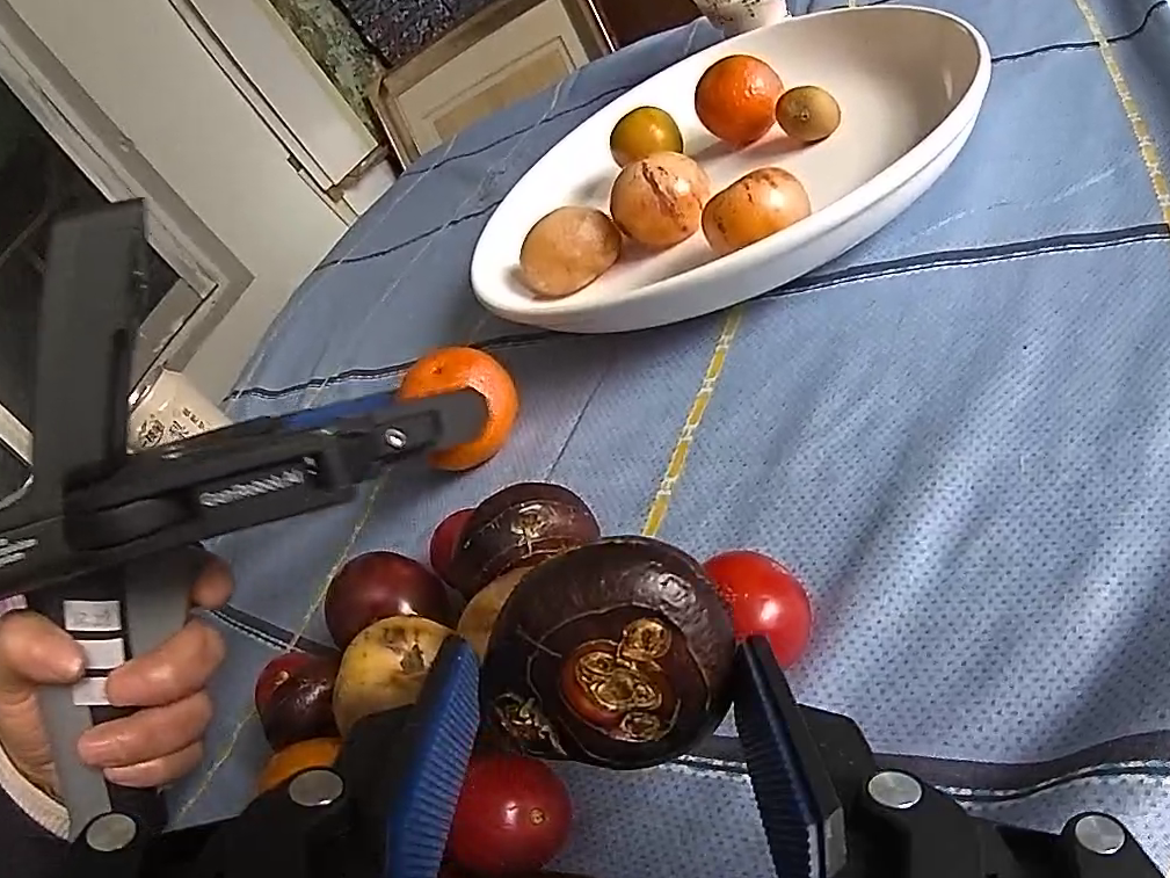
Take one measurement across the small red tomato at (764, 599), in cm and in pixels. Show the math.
Real size ~ 2.7 cm
Endpoints: (740, 551), (796, 662)
Size in the image = sqrt((796 - 740)**2 + (662 - 551)**2) = 124 px
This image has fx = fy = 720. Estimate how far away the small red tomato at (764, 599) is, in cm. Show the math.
Depth = focal length * real size / size in the image = 720 * 2.7 / 124 = 15.7 cm
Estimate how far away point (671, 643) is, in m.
0.111
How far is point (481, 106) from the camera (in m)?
1.425
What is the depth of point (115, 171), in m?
1.190
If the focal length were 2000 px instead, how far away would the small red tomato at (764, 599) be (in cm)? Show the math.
Depth = focal length * real size / size in the image = 2000 * 2.7 / 124 = 43.5 cm
